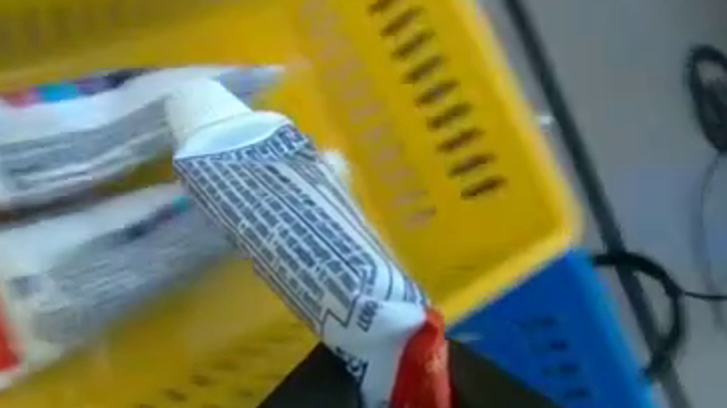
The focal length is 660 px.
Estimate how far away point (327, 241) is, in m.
0.089
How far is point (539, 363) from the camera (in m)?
0.176
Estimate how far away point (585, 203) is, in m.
1.617
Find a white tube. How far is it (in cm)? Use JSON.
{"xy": [17, 157], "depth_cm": 14.4}
